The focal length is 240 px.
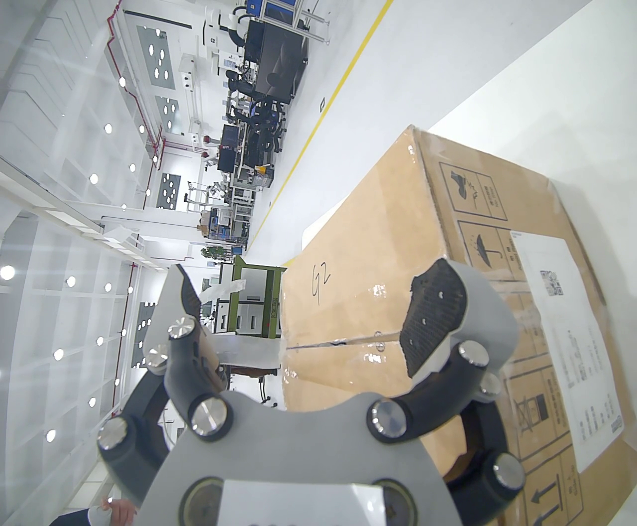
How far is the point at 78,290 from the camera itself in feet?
15.161

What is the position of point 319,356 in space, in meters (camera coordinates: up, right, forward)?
(-0.096, 0.007, 0.224)

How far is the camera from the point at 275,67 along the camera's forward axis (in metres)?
2.933

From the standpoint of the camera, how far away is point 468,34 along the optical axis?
36.21 inches

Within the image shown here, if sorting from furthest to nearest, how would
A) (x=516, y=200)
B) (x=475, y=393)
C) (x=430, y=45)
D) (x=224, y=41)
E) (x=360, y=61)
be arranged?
(x=224, y=41) > (x=360, y=61) > (x=430, y=45) > (x=516, y=200) > (x=475, y=393)

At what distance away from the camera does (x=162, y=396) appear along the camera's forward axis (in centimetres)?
7.6

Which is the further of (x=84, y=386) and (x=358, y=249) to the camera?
(x=84, y=386)

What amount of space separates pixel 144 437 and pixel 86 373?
7.052 metres

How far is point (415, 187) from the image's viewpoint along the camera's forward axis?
4.88 inches

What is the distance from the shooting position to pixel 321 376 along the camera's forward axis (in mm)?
218

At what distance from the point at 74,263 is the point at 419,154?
654.6 centimetres

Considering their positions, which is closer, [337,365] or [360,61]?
[337,365]

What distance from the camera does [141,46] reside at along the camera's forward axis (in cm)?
453.7

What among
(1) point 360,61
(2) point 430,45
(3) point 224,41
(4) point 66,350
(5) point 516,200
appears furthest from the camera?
(4) point 66,350

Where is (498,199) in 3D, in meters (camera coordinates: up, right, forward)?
(0.036, 0.119, 0.144)

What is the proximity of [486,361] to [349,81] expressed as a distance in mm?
2392

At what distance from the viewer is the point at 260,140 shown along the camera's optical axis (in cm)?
369.3

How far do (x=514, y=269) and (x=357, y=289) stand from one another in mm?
96

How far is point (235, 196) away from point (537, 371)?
17.498 ft

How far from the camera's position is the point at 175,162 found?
5596 mm

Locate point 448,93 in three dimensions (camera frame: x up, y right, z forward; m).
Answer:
(0.726, 0.615, 1.007)

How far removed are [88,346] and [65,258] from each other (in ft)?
6.416

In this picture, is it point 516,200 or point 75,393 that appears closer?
point 516,200
